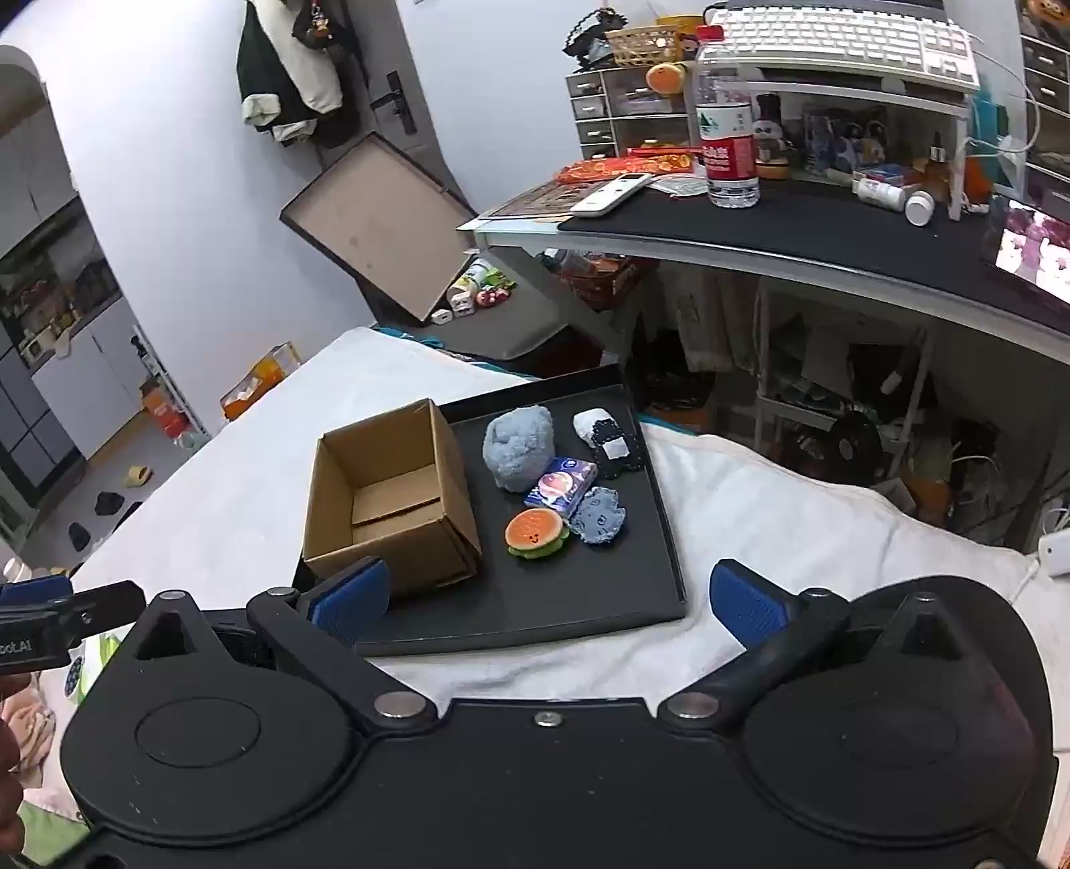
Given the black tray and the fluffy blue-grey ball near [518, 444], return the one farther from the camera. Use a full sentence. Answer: Of the black tray and the fluffy blue-grey ball near [518, 444], the more distant from the viewpoint is the fluffy blue-grey ball.
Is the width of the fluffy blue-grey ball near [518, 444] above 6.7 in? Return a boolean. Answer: false
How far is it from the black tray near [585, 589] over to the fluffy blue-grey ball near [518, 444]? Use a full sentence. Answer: The distance separating the black tray near [585, 589] and the fluffy blue-grey ball near [518, 444] is roughly 6.7 in.
